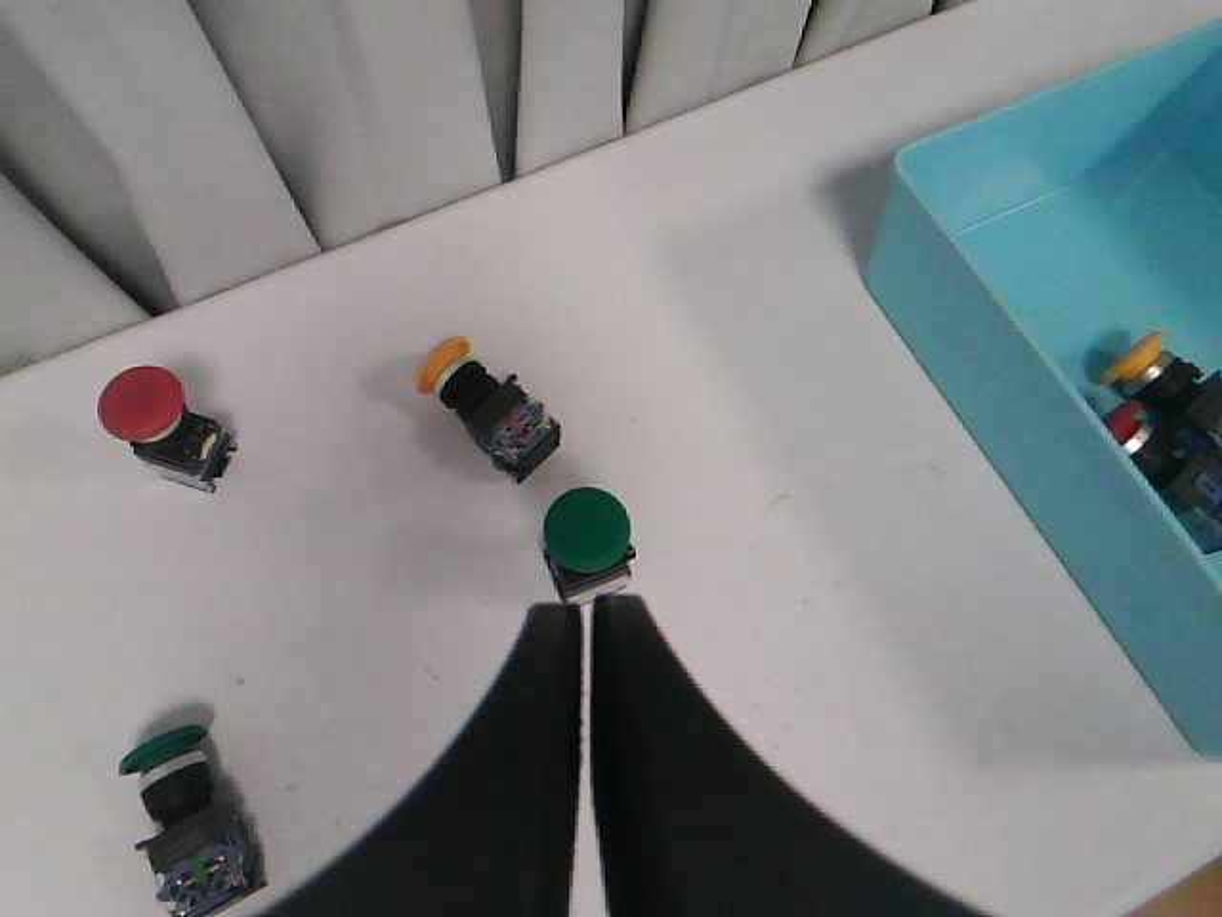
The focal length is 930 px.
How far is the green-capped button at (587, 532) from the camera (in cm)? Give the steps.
Actual span ≈ 3.7 cm
Opposite edges: (587, 488), (587, 572)
Span in the image = 572 - 488 = 84 px
Distance from the camera = focal length · actual span / span in the image = 930 · 3.7 / 84 = 41.0 cm
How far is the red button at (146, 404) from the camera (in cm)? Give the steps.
Actual span ≈ 3.9 cm
Opposite edges: (98, 404), (184, 404)
Span in the image = 184 - 98 = 86 px
Distance from the camera = focal length · actual span / span in the image = 930 · 3.9 / 86 = 42.2 cm
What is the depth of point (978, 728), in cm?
44.8
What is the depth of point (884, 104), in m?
0.610
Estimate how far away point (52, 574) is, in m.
0.481
